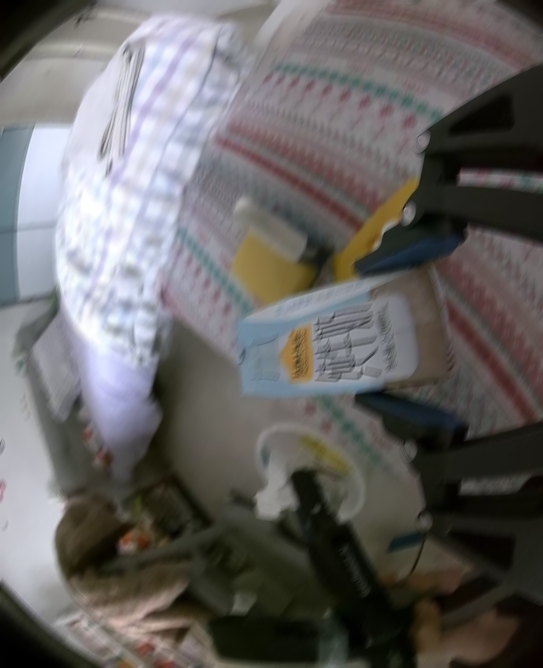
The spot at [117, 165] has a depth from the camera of 24.2 cm.
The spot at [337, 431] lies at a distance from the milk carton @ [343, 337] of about 20.2 cm.
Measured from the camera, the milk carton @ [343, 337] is 10.8 cm away.
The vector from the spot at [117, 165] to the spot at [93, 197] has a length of 8.0 cm.
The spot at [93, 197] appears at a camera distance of 27.5 cm.
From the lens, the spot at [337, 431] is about 27.5 cm away.
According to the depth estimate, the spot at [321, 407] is 28.1 cm from the camera.
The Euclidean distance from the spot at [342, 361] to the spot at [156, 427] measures 122.5 cm.
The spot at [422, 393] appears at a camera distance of 21.5 cm.
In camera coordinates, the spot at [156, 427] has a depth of 103.6 cm.
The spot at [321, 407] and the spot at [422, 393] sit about 11.4 cm from each other.
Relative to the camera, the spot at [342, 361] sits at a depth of 10.8 cm.
